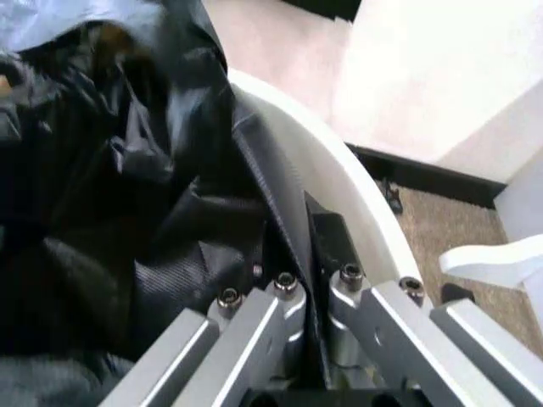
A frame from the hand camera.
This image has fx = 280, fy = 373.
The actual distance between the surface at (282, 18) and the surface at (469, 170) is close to 411 mm.
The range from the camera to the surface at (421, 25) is 363 mm.
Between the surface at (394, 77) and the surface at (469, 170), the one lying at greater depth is the surface at (469, 170).
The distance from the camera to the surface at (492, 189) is 538 mm.
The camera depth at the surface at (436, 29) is 364 mm.
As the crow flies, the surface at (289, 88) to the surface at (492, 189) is 435 mm.
